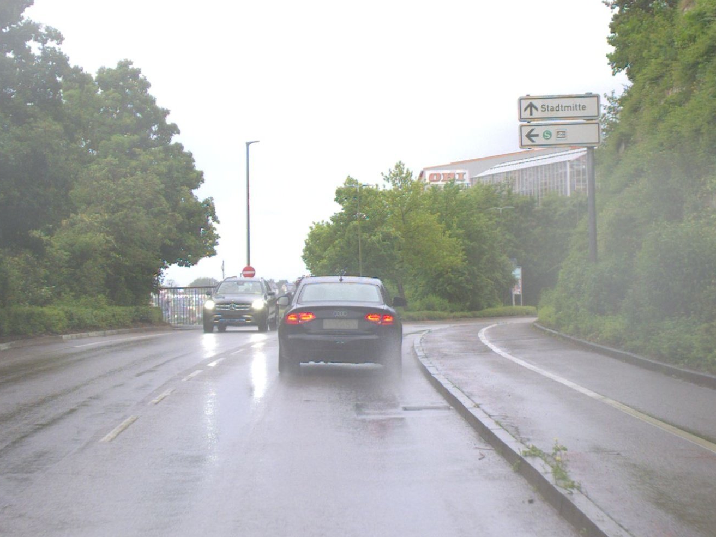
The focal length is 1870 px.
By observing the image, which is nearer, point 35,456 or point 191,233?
point 35,456

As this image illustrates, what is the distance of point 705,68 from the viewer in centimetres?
3392

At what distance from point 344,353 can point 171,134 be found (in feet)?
136

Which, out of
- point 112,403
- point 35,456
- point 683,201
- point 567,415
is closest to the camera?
point 35,456

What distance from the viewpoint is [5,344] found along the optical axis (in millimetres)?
33652

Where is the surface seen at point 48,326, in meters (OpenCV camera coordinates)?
(-6.59, 1.22, 39.64)

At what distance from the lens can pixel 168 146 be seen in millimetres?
63671

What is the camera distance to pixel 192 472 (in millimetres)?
13577

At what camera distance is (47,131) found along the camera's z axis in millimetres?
36104

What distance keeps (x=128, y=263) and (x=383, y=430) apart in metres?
30.1

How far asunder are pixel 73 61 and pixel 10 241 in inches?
153

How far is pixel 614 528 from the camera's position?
10025 millimetres

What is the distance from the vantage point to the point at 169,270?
64629mm

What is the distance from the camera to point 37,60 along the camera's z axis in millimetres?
38542

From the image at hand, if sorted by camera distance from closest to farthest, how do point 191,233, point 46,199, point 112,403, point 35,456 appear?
point 35,456, point 112,403, point 46,199, point 191,233

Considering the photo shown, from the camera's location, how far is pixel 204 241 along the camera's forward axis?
62.8 m

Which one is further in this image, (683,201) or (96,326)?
(96,326)

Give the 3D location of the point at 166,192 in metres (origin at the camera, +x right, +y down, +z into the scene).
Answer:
(-5.75, -2.26, 56.04)

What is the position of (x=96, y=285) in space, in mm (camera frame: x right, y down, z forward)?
(-7023, 465, 50131)

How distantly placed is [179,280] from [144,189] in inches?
381

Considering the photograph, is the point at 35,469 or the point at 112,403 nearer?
the point at 35,469

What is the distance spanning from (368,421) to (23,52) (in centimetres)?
1479

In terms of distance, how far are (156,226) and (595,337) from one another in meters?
24.7
